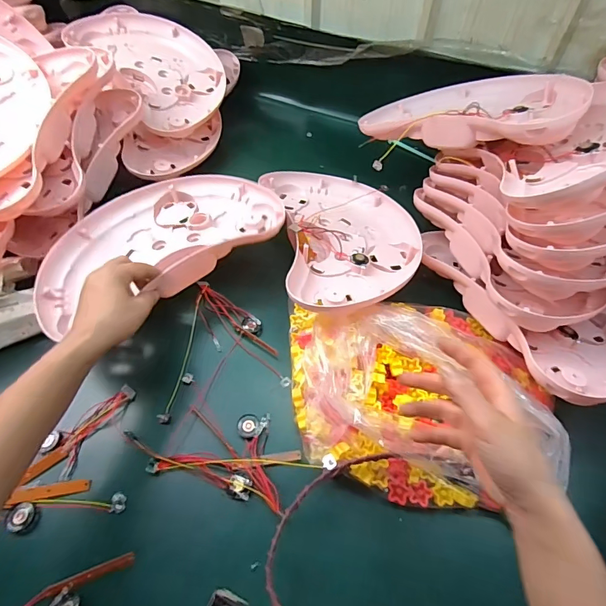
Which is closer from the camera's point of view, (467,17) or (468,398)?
(468,398)

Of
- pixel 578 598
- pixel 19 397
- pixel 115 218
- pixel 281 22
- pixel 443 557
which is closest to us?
pixel 578 598

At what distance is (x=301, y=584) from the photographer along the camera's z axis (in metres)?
0.416

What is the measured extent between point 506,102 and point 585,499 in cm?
59.8

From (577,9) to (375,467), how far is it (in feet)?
2.509

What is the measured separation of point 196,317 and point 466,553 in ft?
1.423

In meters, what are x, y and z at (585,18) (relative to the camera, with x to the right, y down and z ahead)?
(0.460, -0.465, 0.604)

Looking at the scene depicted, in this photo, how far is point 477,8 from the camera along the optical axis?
656mm

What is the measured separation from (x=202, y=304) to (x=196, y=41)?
619mm

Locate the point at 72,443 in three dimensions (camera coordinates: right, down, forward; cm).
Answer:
(-26.9, 16.3, 49.1)

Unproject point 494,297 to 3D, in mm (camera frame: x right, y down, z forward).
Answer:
(231, -9, 466)

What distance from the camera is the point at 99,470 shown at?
18.88 inches

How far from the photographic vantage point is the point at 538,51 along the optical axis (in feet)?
2.165

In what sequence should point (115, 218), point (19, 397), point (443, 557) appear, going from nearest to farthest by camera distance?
point (19, 397)
point (443, 557)
point (115, 218)

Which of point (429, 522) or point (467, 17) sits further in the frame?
point (467, 17)

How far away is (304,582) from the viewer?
417 millimetres

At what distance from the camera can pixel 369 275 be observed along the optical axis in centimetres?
58.0

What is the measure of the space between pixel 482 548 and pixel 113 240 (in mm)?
626

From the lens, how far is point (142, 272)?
0.482 m

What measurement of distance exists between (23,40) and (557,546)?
1089mm

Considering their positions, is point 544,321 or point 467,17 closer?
point 544,321

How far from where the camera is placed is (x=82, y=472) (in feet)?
1.578

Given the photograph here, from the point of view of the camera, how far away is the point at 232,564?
1.396ft
